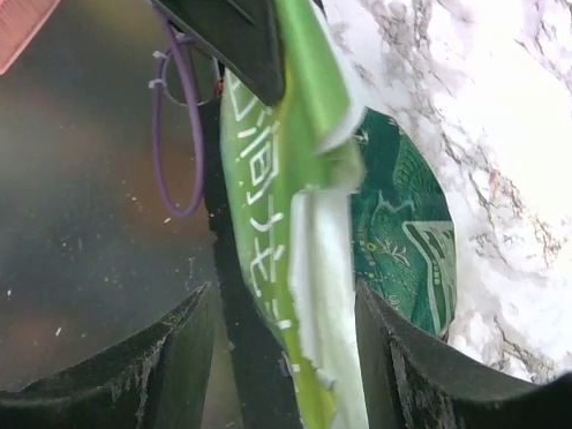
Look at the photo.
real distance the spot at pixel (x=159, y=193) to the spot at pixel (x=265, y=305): 29 cm
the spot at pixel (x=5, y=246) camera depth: 55 cm
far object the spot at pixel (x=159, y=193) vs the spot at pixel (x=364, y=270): the spot at pixel (x=159, y=193)
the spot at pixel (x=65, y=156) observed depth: 54 cm
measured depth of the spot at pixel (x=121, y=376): 8 cm
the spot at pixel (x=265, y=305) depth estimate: 21 cm
